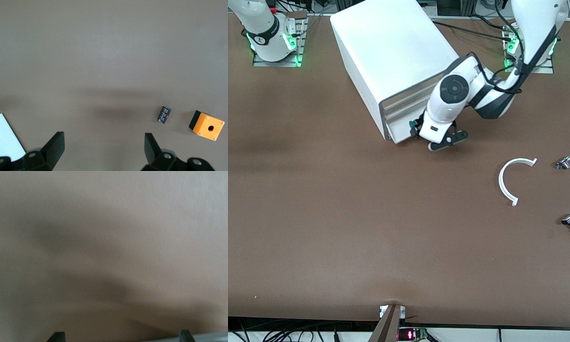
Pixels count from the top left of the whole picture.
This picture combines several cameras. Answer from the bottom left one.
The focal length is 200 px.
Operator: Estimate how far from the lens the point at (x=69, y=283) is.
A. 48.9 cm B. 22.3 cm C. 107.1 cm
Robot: B.
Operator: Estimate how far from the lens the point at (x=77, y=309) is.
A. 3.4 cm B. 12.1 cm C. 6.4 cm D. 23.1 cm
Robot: D.
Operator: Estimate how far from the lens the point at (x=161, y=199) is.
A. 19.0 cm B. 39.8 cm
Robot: A.
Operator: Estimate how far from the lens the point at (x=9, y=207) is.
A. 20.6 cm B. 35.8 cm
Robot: A.
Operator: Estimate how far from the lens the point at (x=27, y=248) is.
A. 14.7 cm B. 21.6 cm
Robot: B.
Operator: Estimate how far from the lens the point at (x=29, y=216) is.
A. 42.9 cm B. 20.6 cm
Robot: B.
